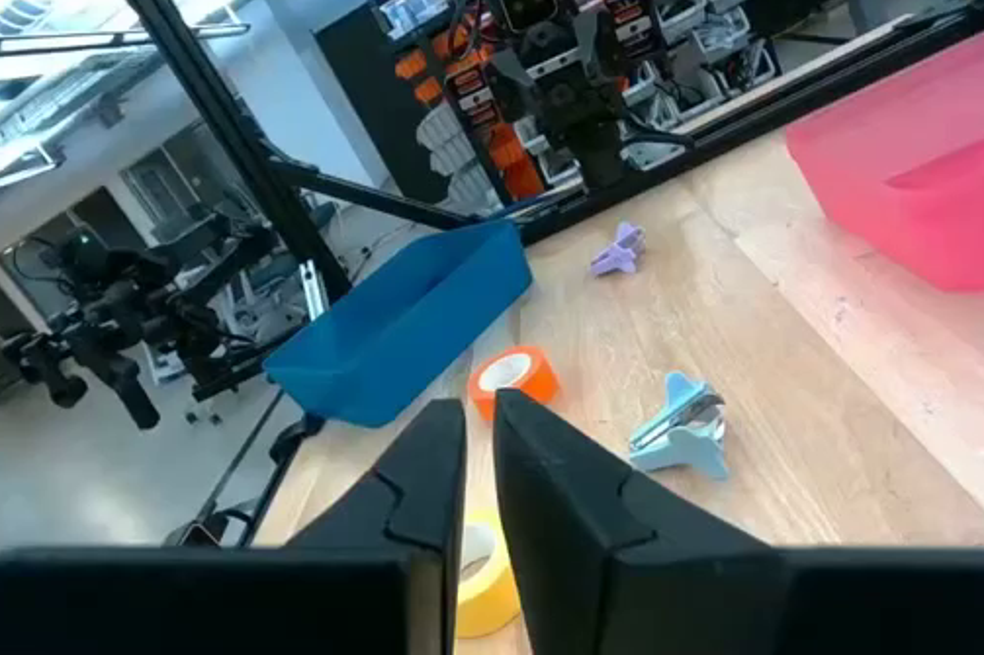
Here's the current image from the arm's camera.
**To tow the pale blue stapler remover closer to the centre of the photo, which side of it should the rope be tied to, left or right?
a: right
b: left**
b: left

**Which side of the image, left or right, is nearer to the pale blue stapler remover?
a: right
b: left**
a: right

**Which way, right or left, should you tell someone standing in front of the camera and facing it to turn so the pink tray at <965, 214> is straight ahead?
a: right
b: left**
b: left

